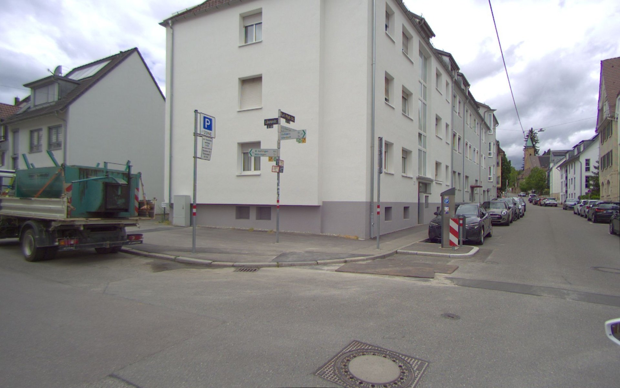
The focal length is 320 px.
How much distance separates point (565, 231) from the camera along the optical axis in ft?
45.2

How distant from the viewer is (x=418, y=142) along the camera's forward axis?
17983 mm

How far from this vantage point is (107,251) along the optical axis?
888cm

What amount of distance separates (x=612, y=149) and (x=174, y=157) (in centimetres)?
4380

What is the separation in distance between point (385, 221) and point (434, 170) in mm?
8971

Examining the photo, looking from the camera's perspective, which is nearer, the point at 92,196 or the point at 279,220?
the point at 92,196

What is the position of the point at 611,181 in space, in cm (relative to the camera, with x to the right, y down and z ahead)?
(3250, -155, 3459)

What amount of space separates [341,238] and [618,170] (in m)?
33.2

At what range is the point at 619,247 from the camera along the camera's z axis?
9987 millimetres

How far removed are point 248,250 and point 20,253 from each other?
17.2ft

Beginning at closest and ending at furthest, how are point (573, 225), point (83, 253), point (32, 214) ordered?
1. point (32, 214)
2. point (83, 253)
3. point (573, 225)

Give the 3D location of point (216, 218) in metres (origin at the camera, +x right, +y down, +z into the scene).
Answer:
(-4.47, 1.00, 14.77)

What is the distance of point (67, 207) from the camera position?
704 cm

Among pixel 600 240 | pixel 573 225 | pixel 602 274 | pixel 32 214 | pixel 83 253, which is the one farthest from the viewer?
pixel 573 225

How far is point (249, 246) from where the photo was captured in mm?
9369

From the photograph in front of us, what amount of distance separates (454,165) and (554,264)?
61.6ft

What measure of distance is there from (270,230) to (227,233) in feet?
6.41

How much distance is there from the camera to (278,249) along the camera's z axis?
871 centimetres

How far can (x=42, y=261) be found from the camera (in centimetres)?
729

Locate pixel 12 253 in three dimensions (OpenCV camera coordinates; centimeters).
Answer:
(-765, 139, 812)

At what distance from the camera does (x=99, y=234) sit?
7656mm

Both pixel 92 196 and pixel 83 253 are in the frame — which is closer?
pixel 92 196

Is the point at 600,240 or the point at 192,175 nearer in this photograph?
the point at 600,240
